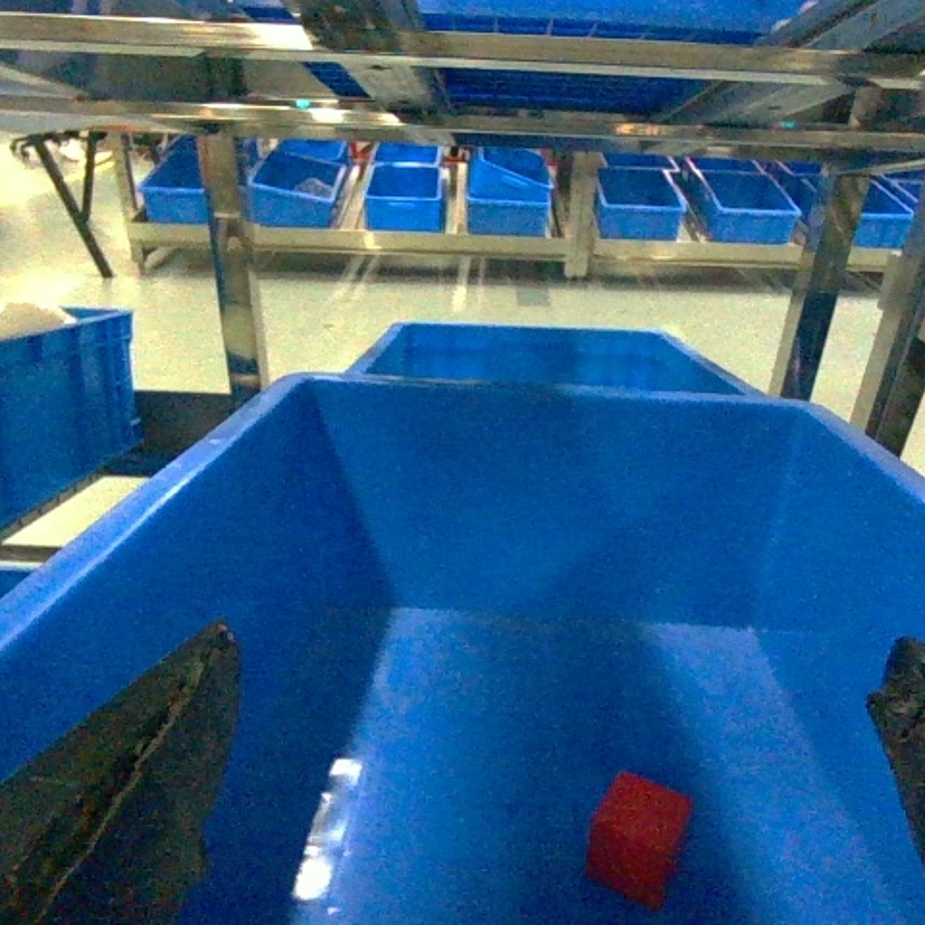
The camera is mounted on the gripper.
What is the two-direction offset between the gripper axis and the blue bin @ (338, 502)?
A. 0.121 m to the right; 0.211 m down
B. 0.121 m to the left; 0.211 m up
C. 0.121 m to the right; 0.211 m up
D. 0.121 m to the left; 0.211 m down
D. 0.121 m to the left; 0.211 m down
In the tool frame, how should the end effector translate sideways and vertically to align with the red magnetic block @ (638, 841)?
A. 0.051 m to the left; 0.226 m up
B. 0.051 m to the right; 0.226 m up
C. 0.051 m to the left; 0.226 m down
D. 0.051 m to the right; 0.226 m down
D. 0.051 m to the right; 0.226 m down
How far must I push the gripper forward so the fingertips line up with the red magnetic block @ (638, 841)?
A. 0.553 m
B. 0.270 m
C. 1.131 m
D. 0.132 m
D. 0.132 m
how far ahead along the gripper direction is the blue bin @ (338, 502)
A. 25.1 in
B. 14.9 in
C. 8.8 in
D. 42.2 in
B. 14.9 in
